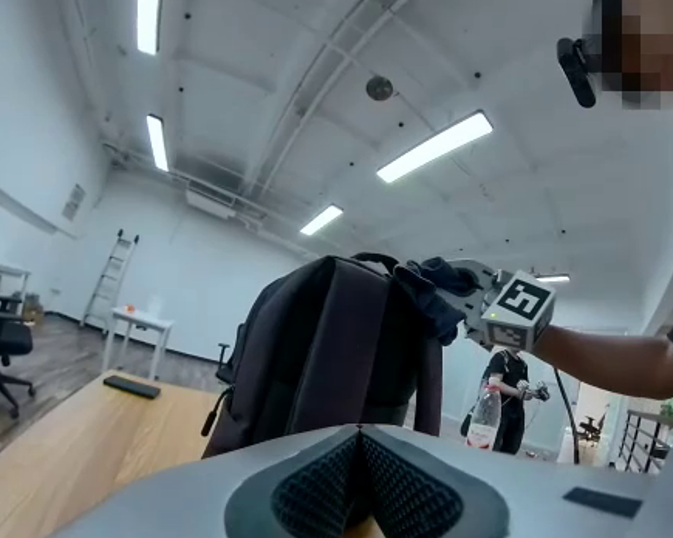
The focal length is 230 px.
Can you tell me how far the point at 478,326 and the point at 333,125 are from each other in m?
3.350

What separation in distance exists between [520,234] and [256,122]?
4714mm

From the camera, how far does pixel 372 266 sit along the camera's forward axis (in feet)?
1.007

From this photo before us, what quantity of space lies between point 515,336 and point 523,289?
0.061 metres

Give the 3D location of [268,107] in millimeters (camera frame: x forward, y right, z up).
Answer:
(2731, -867, 2057)

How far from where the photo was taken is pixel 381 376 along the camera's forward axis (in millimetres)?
265

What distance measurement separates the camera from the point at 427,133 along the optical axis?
2705 mm

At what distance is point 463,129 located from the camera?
1607mm

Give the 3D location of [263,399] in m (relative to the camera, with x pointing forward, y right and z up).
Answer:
(0.222, -0.081, -0.137)

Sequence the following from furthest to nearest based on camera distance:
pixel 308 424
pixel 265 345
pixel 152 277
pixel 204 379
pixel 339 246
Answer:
pixel 339 246 → pixel 152 277 → pixel 204 379 → pixel 265 345 → pixel 308 424

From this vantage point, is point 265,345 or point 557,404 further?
point 557,404

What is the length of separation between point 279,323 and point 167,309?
15.810 ft

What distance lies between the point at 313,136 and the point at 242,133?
40.98 inches

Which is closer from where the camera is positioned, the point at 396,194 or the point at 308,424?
the point at 308,424

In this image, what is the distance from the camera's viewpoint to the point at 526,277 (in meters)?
0.256

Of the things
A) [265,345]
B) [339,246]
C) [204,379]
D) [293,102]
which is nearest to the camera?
[265,345]

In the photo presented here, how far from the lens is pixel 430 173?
130.92 inches

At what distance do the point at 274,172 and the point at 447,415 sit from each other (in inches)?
239.74

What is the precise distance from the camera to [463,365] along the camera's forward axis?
4.693m

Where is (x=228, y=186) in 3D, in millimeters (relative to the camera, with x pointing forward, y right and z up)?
(4549, -2164, 1704)

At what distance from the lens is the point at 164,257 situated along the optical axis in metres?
4.042

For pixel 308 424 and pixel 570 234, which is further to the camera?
pixel 570 234

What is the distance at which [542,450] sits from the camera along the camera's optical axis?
249.1cm
